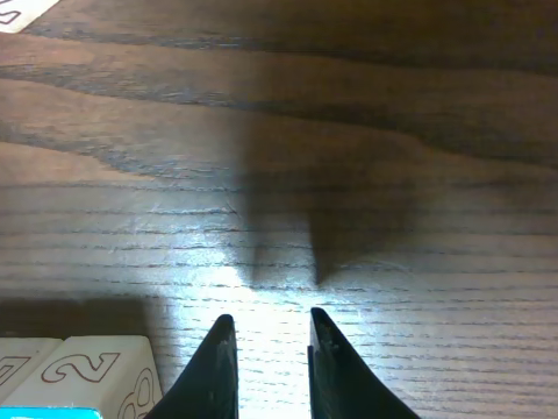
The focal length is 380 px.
point-to-point distance pixel (x=127, y=49)–the end cube near (x=93, y=367) (centimetres): 9
